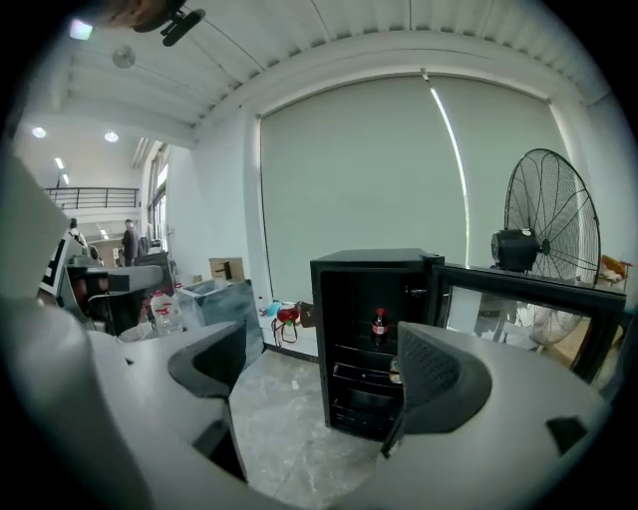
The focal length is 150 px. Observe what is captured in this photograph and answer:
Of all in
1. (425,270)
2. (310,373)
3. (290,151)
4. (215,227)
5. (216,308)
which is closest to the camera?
(425,270)

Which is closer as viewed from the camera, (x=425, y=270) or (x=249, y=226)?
(x=425, y=270)

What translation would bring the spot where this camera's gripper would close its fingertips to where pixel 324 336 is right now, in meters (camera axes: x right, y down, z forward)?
(0.027, 0.262, 0.412)

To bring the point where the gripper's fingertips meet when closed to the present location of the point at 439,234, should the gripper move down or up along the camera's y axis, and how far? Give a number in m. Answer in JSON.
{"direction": "up", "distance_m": 0.181}

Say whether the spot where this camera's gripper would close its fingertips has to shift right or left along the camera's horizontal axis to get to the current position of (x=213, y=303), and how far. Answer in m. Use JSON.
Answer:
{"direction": "left", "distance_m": 0.765}

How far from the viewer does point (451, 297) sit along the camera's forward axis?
0.929ft

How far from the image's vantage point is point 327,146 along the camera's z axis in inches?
45.06

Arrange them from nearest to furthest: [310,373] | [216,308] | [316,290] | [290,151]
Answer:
[316,290] < [216,308] < [310,373] < [290,151]

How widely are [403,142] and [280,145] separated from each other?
112.2 cm

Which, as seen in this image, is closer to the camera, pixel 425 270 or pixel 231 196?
pixel 425 270

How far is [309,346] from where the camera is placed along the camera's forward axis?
3.986 ft

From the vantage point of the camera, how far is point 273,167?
1356mm

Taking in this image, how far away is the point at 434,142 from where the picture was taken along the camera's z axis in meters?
0.840

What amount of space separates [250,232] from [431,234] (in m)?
1.518

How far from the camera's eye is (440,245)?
3.103 feet

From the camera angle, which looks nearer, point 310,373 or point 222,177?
point 310,373

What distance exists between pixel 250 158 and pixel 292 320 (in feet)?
5.295

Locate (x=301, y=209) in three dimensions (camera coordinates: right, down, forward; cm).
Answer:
(-15.7, -37.7, 130.9)

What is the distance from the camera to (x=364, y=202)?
1.111 m

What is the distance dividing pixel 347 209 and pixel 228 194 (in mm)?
1169

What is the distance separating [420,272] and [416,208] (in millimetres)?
841

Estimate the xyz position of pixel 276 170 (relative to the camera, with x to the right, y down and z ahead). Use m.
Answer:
(-0.417, -0.797, 1.347)

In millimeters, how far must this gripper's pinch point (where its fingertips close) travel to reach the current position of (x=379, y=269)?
358

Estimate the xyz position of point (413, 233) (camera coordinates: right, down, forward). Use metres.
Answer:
(0.699, -0.136, 1.011)

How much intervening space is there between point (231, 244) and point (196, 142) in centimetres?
178.5

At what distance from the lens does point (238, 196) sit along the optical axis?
1.281m

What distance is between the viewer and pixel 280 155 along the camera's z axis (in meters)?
1.312
